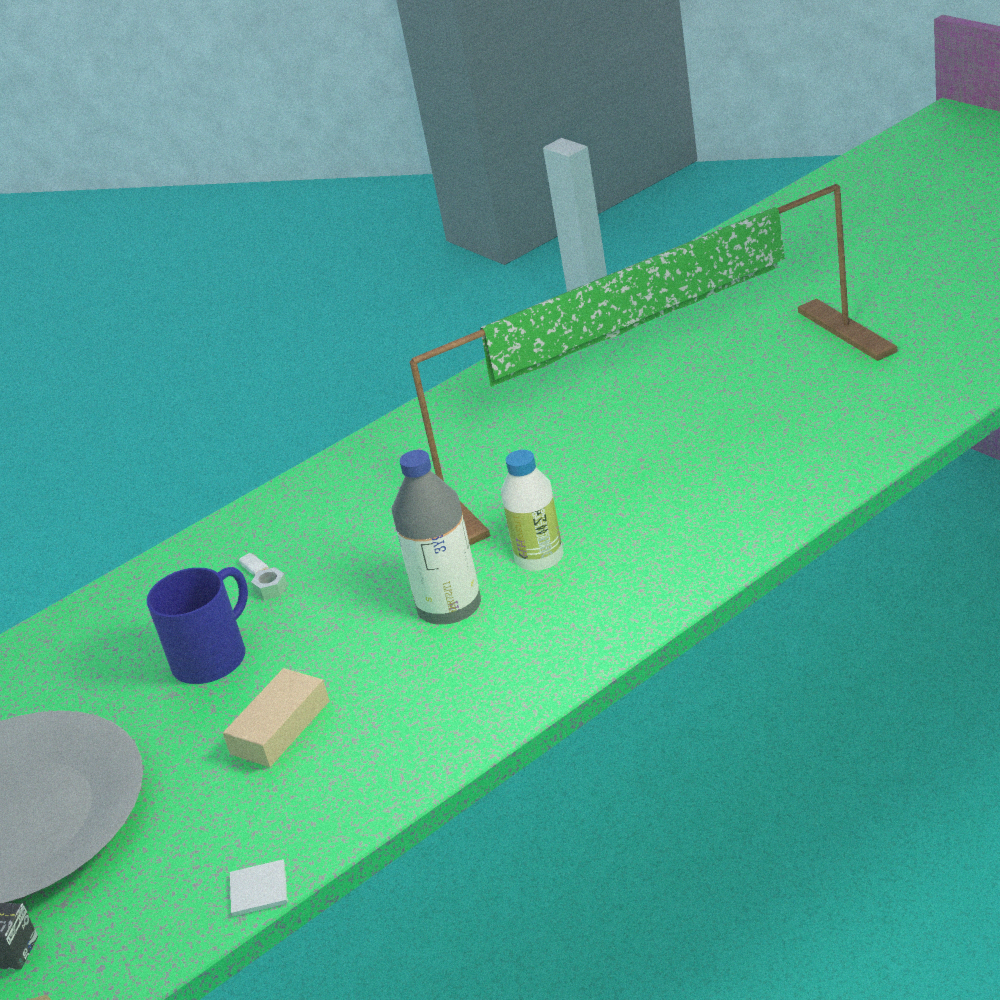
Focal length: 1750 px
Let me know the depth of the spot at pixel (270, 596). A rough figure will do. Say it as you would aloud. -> One hundred ninety centimetres
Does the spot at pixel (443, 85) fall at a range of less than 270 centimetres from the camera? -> No
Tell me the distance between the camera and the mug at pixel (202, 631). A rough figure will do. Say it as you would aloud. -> One hundred seventy-seven centimetres
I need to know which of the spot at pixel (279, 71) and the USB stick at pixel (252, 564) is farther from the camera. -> The spot at pixel (279, 71)
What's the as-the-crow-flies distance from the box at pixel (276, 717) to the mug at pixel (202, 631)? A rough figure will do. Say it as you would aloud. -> Fourteen centimetres
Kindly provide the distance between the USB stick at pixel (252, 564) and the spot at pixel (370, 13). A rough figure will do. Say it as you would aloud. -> Two hundred forty-five centimetres
